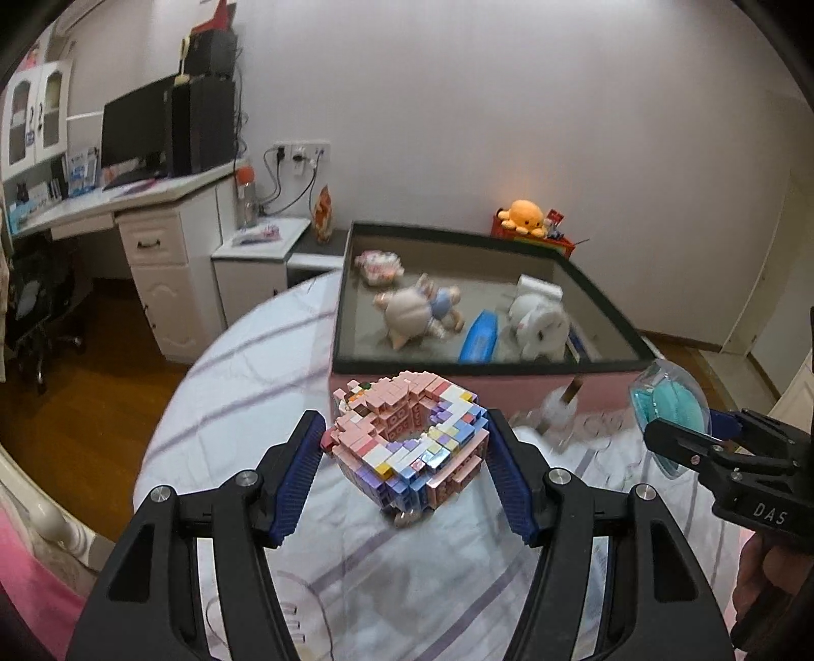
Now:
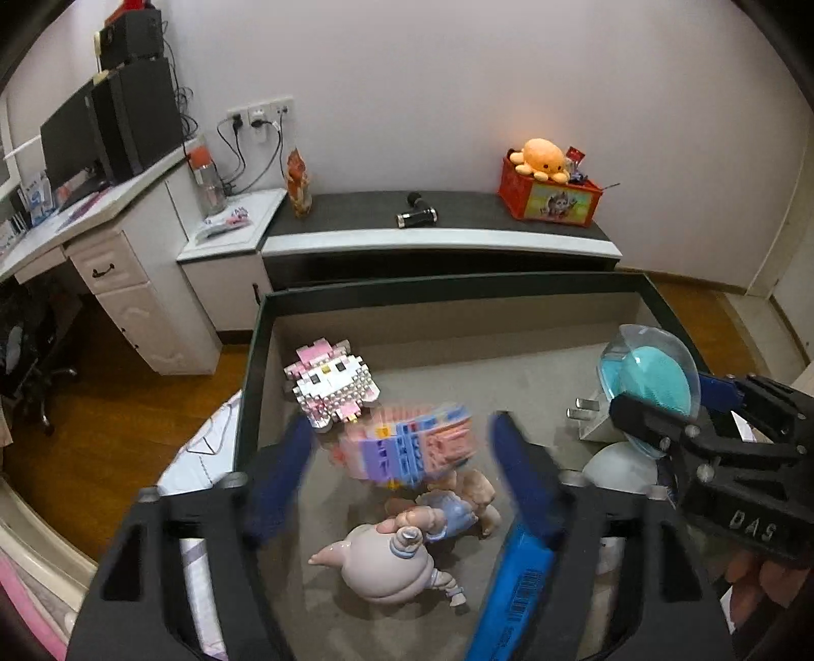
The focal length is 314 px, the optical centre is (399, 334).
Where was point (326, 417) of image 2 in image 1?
[377, 275]
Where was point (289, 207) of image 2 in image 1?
[312, 234]
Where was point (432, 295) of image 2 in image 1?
[432, 237]
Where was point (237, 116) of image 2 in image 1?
[281, 148]
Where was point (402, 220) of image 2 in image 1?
hidden
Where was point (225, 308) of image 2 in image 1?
[242, 309]
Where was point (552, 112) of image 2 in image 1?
[538, 178]
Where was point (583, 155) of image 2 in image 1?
[562, 217]
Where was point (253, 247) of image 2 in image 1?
[282, 257]
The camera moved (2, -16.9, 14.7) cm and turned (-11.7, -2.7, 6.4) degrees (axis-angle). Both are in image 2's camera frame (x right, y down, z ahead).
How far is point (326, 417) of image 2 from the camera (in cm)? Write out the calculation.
Same point in image 1: (377, 275)
Lens distortion: small
Without the rotation = (377, 275) rotated by (11.7, 2.7, -6.4) degrees = (380, 208)
Parallax in y = 208 - 417 = -209 px
Pixels from centre = 208 - 334 = -126 px
Depth = (focal length * move down - pixels from centre * move ahead) / parallax = (314 * (-16.9) - (-126) * 14.7) / (-209) = (-5306.6 - (-1852.2)) / (-209) = -3454.4 / (-209) = 16.5 cm
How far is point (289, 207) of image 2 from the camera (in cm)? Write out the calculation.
Same point in image 1: (312, 234)
Lens distortion: too large to triangulate
Depth by eye: about 98.4 cm
